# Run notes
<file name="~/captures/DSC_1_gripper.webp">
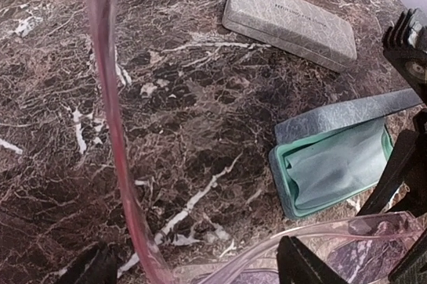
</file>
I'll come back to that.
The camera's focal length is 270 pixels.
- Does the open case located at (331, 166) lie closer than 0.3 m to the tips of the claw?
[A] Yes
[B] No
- A
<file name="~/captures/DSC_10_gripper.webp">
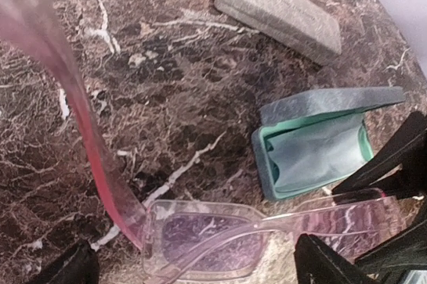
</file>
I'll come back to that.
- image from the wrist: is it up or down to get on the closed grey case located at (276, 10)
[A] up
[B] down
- A
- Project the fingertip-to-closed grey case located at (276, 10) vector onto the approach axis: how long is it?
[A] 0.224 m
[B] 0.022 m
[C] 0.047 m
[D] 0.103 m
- A
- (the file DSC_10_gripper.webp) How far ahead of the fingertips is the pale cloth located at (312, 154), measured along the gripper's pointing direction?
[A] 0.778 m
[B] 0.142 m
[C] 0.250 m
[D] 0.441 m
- B
